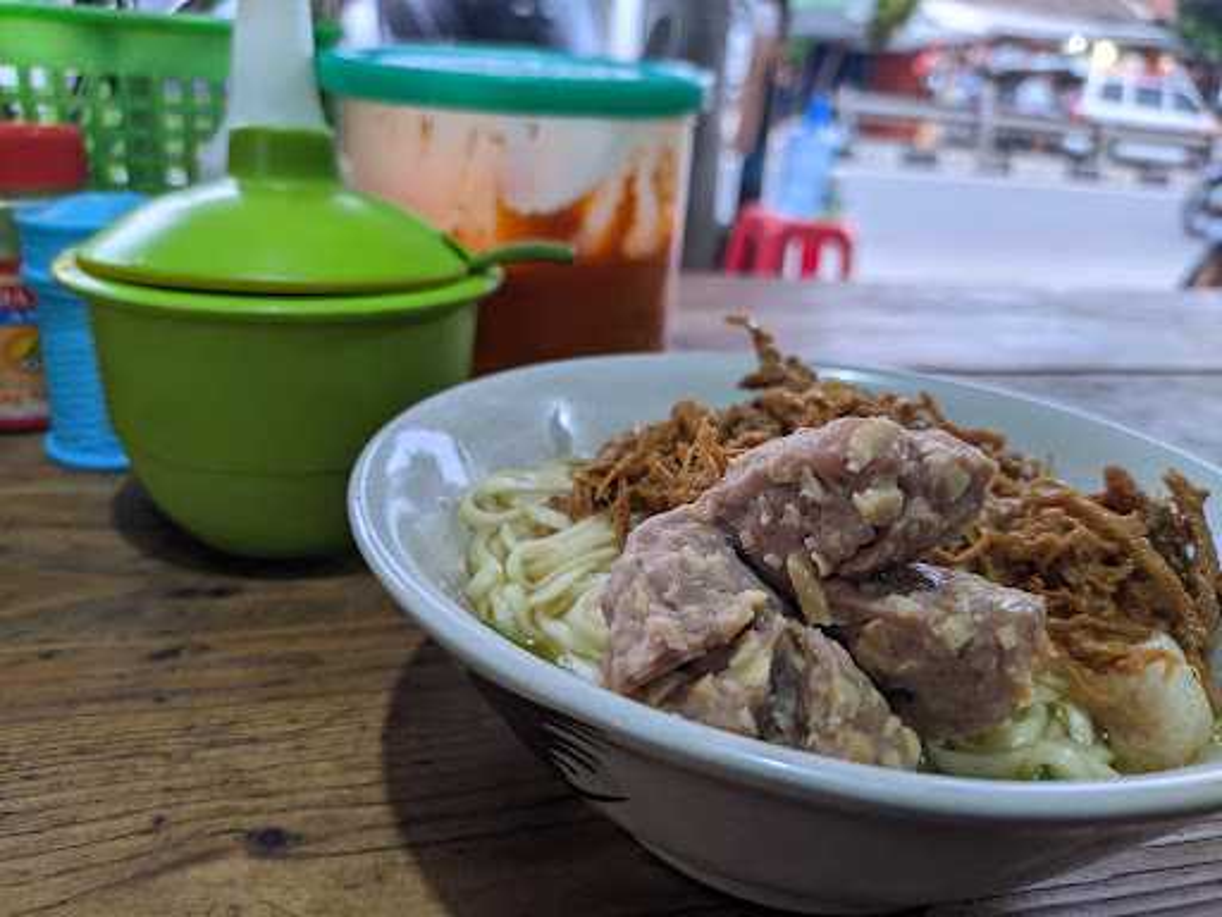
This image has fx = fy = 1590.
Q: Ignore everything else; how wide is the plastic jar of chili sauce near x=531, y=180?
A: 0.131 m.
Q: Tell me if the green plastic container near x=270, y=337 is wider than 0.06 m.
A: Yes.
Q: Roughly how long would you say the sliced meatball near x=848, y=497 is?
A: 0.060 m.
Q: Farther one, the plastic jar of chili sauce near x=531, y=180 or the green plastic lid near x=275, y=232?
A: The plastic jar of chili sauce.
Q: What's your best estimate of how long the green plastic lid near x=275, y=232 is?
A: 0.099 m.
Q: depth of the sliced meatball near x=848, y=497
A: 0.319 m.
